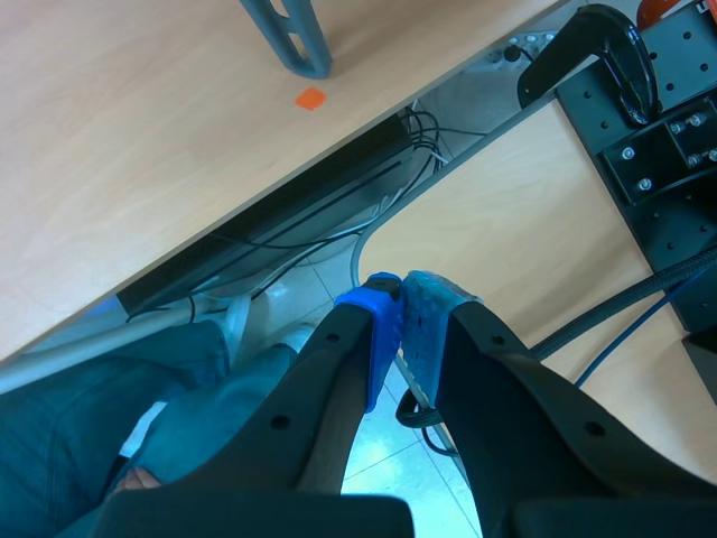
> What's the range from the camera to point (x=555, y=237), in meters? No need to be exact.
0.39 m.
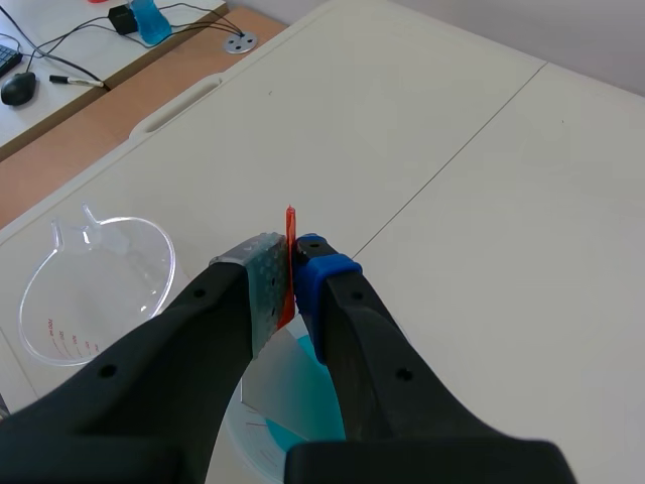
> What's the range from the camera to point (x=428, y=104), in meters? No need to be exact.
0.39 m.
